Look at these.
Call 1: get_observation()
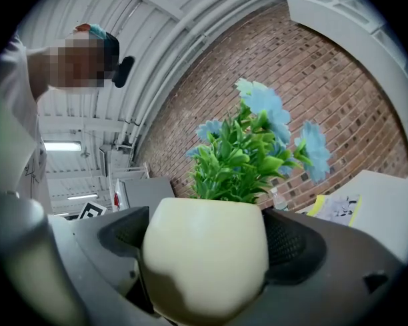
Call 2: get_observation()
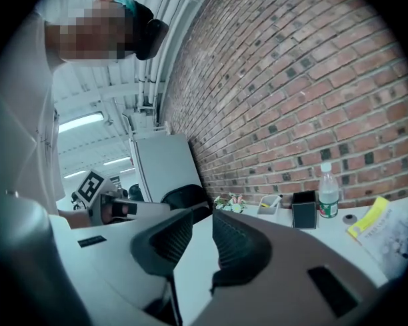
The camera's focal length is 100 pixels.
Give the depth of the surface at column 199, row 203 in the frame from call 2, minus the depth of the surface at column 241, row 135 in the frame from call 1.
84.0 cm
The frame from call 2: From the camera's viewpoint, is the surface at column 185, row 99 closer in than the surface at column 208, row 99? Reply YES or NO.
NO
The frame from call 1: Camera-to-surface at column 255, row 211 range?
6.3 cm
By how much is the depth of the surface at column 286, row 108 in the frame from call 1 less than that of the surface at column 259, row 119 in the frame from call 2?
23.8 cm
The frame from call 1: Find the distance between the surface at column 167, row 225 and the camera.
5.4 cm
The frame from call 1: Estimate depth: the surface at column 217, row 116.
42.4 cm
